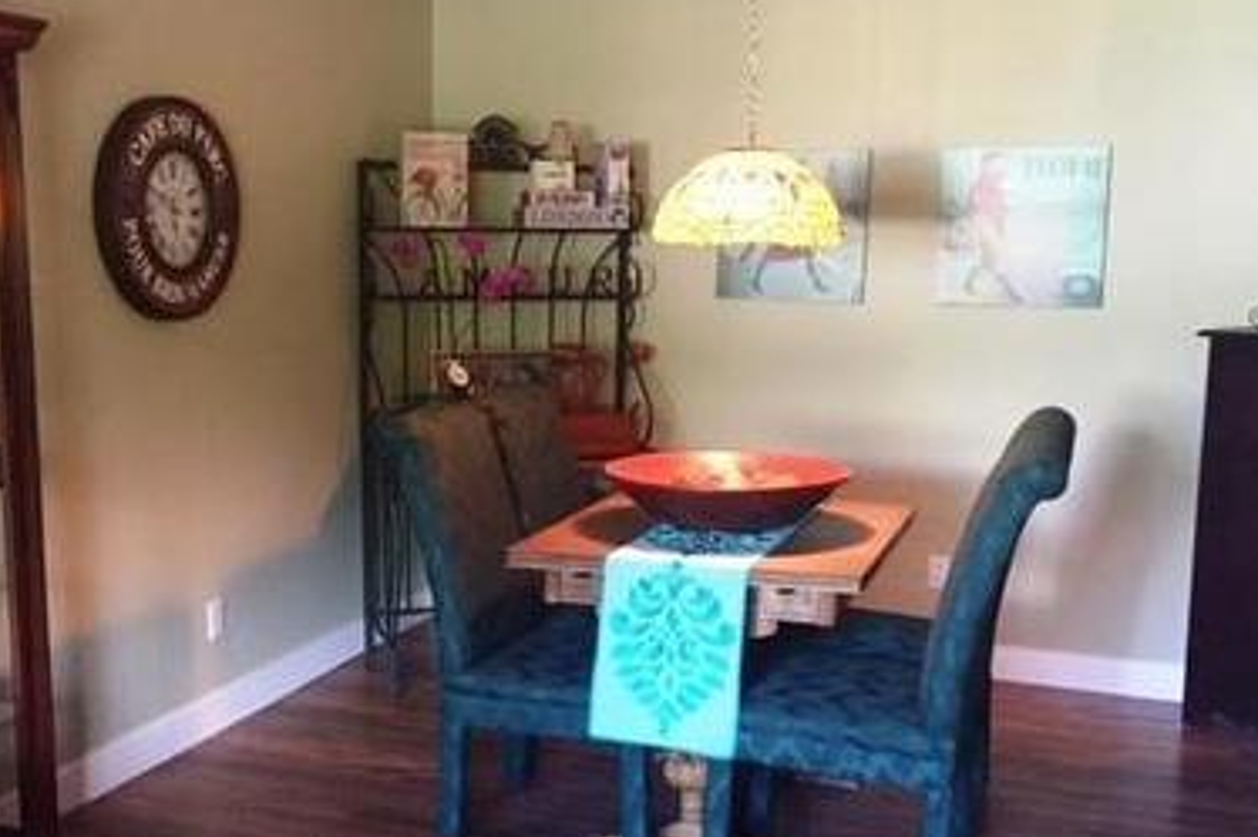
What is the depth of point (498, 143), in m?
4.94
